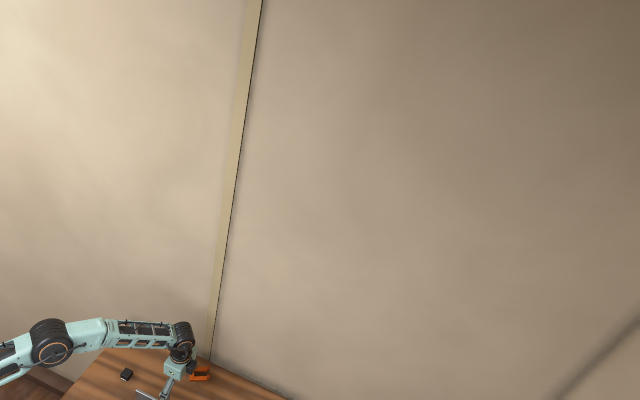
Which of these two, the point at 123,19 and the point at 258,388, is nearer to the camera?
the point at 123,19

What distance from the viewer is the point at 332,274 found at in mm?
1315

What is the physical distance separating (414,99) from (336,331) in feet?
2.515

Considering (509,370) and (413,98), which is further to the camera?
(509,370)

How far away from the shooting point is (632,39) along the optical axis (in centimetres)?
78.8

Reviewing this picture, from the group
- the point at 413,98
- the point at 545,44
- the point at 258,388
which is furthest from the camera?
the point at 258,388

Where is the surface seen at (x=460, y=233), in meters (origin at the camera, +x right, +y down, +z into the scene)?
(0.319, 0.076, 1.103)

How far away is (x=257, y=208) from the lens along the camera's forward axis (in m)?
1.278

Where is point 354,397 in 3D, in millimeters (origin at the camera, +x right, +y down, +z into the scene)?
(113, 645, 1589)

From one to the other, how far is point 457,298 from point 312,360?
57.2 cm

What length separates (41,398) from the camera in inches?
89.24

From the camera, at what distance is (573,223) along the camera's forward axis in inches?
39.22

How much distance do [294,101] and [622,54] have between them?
2.017ft

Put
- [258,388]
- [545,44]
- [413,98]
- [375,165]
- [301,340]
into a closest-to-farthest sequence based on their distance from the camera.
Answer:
1. [545,44]
2. [413,98]
3. [375,165]
4. [301,340]
5. [258,388]

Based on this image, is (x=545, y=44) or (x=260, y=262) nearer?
(x=545, y=44)

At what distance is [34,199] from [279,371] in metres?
0.995

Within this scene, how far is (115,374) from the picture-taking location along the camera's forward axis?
1.616 metres

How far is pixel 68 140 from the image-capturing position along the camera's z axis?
54.61 inches

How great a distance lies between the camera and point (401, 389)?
148.2 cm

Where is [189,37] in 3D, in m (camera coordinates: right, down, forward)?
(-0.287, -0.357, 1.068)

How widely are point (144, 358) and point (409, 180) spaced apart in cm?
116.8

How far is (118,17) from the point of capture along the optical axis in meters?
1.103

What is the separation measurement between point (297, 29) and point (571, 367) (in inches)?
40.77
